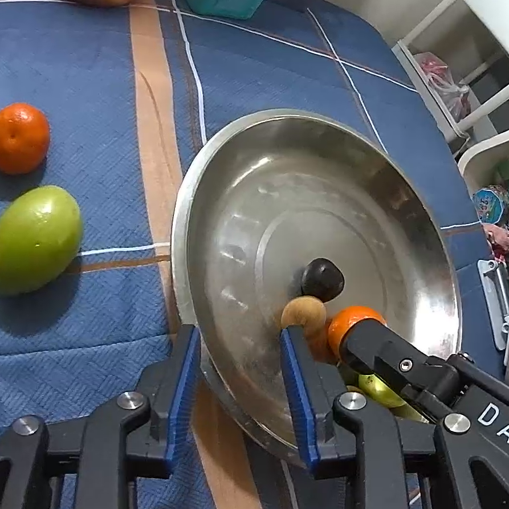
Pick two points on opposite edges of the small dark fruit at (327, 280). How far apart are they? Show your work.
True size ~ 2.8 cm
Endpoints: (302, 272), (344, 287)
Size in the image = sqrt((344 - 302)**2 + (287 - 272)**2) = 45 px
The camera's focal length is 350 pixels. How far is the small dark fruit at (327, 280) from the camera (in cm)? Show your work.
Depth = focal length * true size / size in the image = 350 * 2.8 / 45 = 21.8 cm
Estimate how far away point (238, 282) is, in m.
0.197
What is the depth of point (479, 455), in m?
0.051
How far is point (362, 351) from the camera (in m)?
0.149
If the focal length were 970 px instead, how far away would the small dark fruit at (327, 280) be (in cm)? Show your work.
Depth = focal length * true size / size in the image = 970 * 2.8 / 45 = 60.4 cm
